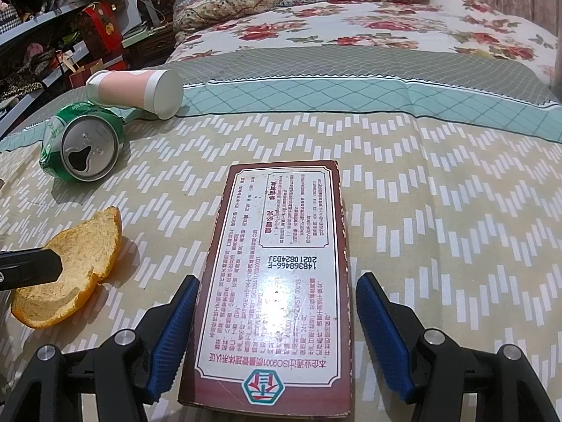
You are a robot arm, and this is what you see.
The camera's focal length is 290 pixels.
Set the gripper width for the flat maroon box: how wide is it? Just about 2.3 inches.
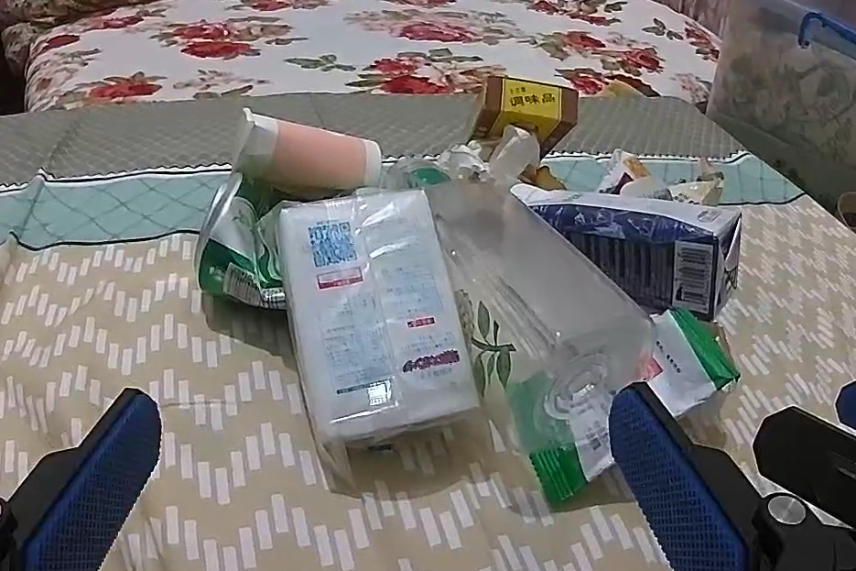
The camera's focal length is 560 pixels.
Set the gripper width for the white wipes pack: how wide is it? Just about 2.5 inches.
